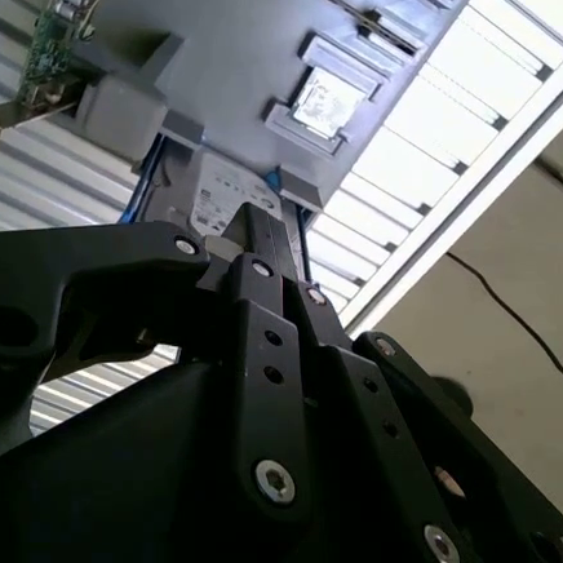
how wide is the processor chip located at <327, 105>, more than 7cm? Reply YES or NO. NO
